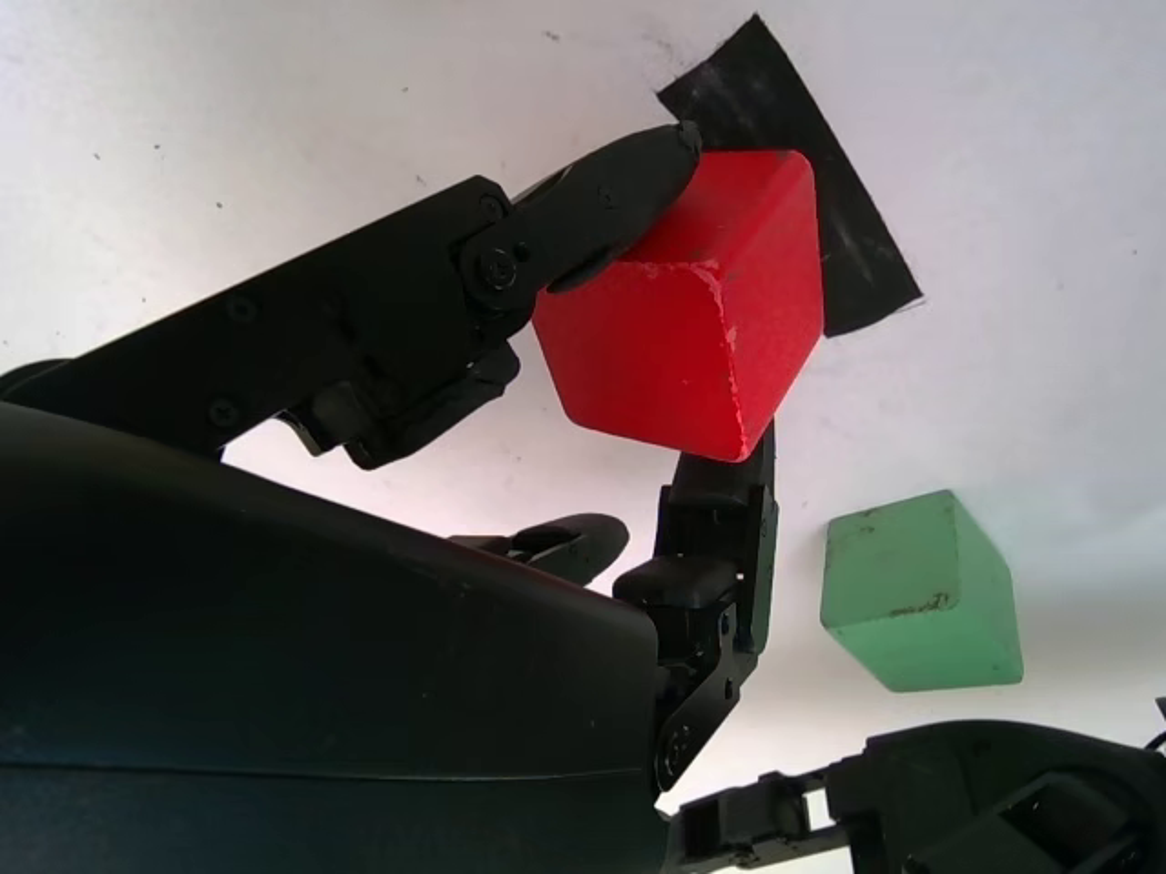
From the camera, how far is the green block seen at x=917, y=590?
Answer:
237 millimetres
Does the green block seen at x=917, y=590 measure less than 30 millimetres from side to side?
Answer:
No
